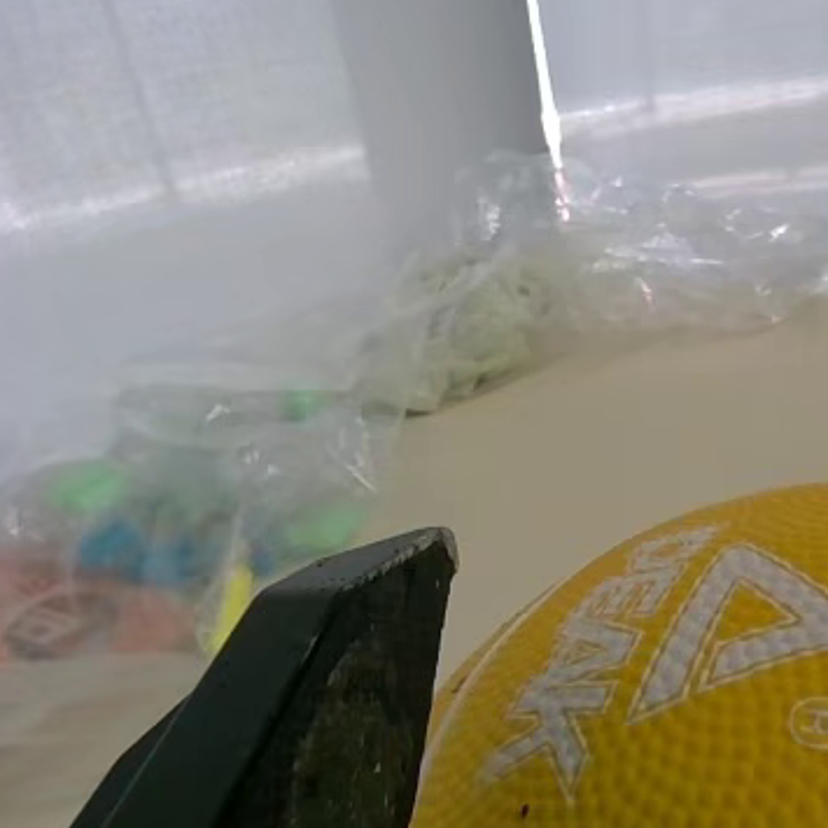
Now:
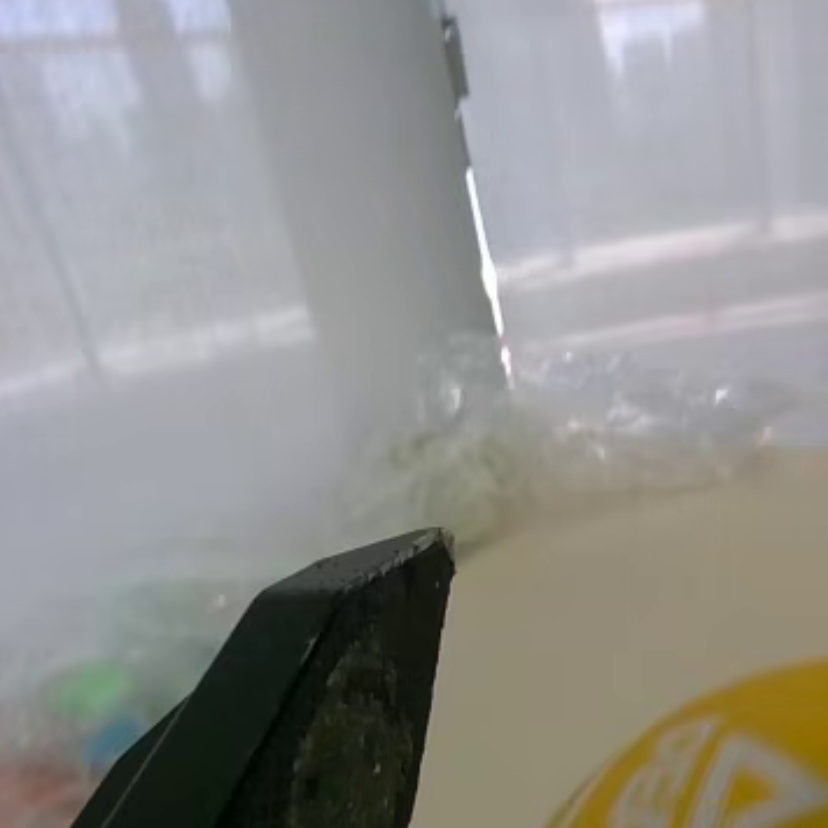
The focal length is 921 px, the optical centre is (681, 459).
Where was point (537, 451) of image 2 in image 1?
[575, 281]
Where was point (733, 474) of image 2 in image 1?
[784, 321]
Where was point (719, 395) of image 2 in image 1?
[776, 233]
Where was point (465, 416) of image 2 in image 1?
[501, 240]
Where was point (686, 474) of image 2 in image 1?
[733, 317]
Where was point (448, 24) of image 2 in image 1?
out of view
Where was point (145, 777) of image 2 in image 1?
on the gripper
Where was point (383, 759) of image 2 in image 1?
on the gripper
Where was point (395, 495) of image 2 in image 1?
[423, 318]
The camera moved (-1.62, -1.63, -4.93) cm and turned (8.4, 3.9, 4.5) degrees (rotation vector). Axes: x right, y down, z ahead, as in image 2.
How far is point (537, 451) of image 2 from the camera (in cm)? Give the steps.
Same point in image 1: (575, 281)
Lens distortion: small
With the camera's turn undone = (575, 281) rotated by (-8.4, -3.9, -4.5) degrees = (505, 428)
Shift in x = 505 - 537 = -32 px
Pixels from centre = 505 - 681 = -176 px
Depth = (focal length * move right - pixels from centre * move ahead) / shift = (921 * (-1.62) - (-176) * (-4.93)) / (-32) = (-1492.02 - 867.68) / (-32) = -2359.7 / (-32) = 73.7 cm
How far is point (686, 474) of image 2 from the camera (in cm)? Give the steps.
Same point in image 1: (733, 317)
Lens distortion: small
With the camera's turn undone = (733, 317) rotated by (-8.4, -3.9, -4.5) degrees = (664, 452)
Shift in x = 664 - 686 = -22 px
Pixels from centre = 664 - 681 = -17 px
Depth = (focal length * move right - pixels from centre * move ahead) / shift = (921 * (-1.62) - (-17) * (-4.93)) / (-22) = (-1492.02 - 83.81) / (-22) = -1575.83 / (-22) = 71.6 cm
